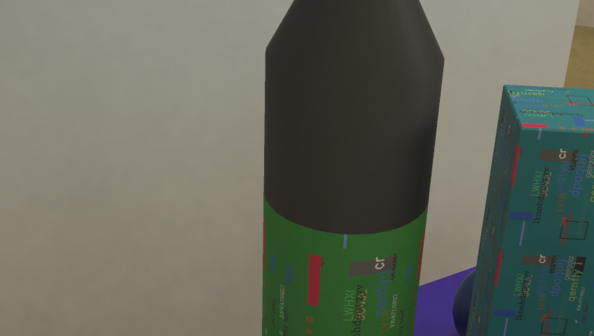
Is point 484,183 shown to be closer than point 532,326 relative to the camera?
No

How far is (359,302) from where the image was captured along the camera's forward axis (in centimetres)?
43.2

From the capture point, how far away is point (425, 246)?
1.003m

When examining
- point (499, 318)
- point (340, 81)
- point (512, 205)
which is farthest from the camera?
point (499, 318)

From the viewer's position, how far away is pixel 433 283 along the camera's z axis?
25.48 inches

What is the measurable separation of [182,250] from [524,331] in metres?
0.446

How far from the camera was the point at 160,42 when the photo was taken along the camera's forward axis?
2.347 ft

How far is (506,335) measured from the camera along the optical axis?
0.438 meters

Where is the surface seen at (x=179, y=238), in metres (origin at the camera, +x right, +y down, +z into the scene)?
(-0.113, 0.068, 0.811)

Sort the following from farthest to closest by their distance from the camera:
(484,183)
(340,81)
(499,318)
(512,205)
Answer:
(484,183) > (499,318) > (512,205) > (340,81)

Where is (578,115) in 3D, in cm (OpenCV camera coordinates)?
(13.3, -2.5, 39.9)

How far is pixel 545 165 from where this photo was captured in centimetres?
39.3

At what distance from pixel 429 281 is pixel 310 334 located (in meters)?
0.611

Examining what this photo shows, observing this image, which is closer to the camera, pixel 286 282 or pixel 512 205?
pixel 512 205

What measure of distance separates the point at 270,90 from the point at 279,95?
0.036 feet

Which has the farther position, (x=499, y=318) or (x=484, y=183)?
(x=484, y=183)

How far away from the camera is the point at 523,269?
1.376 ft

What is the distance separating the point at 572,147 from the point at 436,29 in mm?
501

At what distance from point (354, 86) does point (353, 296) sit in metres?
0.114

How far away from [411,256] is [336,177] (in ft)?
0.227

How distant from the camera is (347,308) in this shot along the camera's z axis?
0.433m

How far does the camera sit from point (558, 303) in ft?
1.401

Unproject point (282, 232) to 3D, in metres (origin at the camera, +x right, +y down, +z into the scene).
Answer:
(-0.007, 0.033, 0.430)
